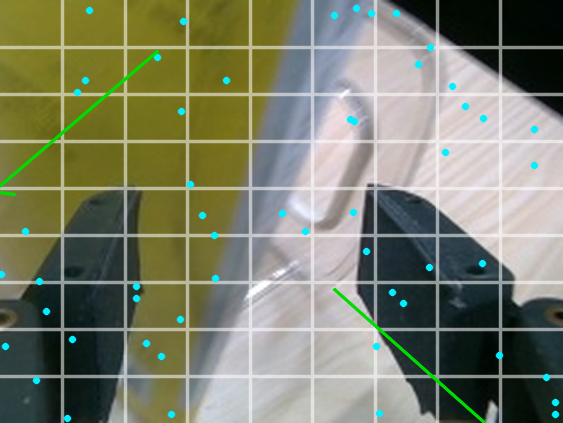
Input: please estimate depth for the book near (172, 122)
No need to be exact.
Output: 10 cm.
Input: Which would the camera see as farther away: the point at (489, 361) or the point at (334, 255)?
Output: The point at (334, 255).
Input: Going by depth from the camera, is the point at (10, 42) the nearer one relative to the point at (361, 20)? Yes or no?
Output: No.
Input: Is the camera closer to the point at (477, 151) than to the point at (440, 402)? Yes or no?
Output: No.
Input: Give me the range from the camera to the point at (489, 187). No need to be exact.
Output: 36 cm.
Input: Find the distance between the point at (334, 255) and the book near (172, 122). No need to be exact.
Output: 21 cm.
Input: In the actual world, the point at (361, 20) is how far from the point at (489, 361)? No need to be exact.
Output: 5 cm.
